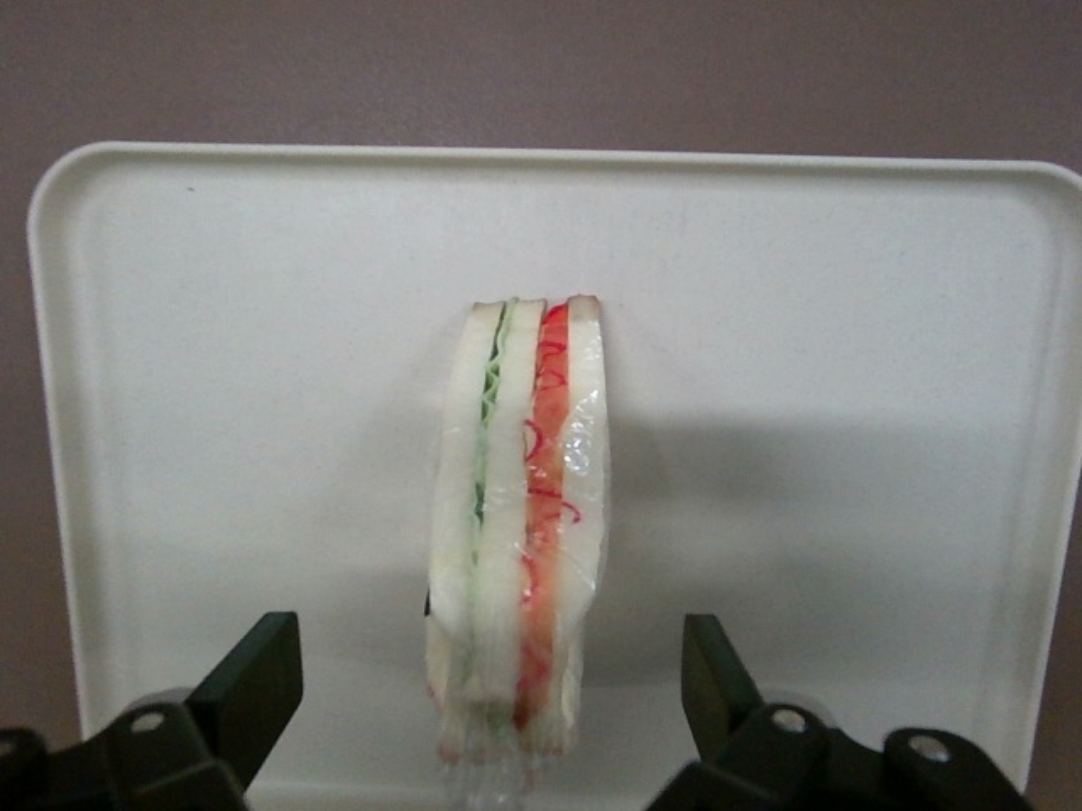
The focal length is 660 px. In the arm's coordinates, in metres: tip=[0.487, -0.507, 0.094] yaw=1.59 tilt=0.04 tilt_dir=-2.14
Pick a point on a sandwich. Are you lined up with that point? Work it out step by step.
Sandwich: pixel (521, 560)
Where the gripper would land: (498, 619)
Offset right in the image ≈ 0.005 m
Offset up in the image ≈ 0.015 m
Image right, in the arm's axes = (cos(yaw), sin(yaw)) = (cos(1.59), sin(1.59)) = (-0.019, 1.000)
Image up, in the arm's axes = (-sin(yaw), cos(yaw)) = (-1.000, -0.019)
Move = offset right × image right + offset up × image up = 0.005 × (-0.019, 1.000) + 0.015 × (-1.000, -0.019) = (-0.015, 0.005) m
Target = tip + move = (0.487, -0.507) + (-0.015, 0.005) = (0.472, -0.502) m
Distance to move = √((-0.015)² + 0.005²) = 0.016 m
Lined up (within 0.02 m)? 0.016 < 0.02, so yes
